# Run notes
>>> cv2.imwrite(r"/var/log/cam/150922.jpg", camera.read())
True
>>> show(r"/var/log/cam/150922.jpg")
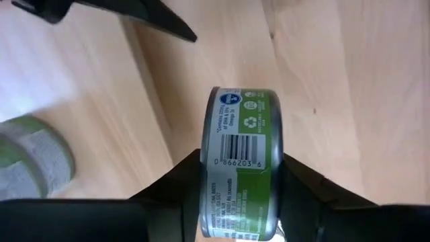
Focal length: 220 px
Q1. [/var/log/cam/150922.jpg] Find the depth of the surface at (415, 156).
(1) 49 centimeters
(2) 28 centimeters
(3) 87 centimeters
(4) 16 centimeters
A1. 4

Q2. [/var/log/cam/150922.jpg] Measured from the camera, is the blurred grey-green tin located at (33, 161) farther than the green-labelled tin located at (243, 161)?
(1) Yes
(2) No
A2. 1

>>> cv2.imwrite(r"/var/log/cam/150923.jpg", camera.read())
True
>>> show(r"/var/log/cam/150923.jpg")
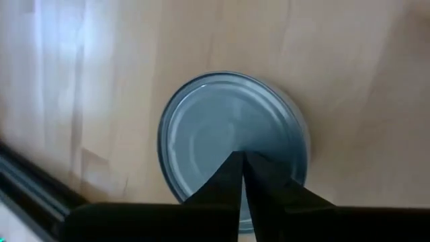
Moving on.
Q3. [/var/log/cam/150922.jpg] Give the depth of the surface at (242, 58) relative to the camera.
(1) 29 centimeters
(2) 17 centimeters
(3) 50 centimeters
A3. 2

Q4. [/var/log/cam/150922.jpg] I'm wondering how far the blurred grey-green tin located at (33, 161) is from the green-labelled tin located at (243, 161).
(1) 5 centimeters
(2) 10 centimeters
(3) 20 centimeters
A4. 3

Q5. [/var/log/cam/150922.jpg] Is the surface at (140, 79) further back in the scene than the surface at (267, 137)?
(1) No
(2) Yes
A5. 2

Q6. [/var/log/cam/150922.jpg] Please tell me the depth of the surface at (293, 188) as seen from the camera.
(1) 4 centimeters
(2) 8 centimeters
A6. 2

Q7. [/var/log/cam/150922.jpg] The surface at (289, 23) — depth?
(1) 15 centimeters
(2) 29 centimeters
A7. 1

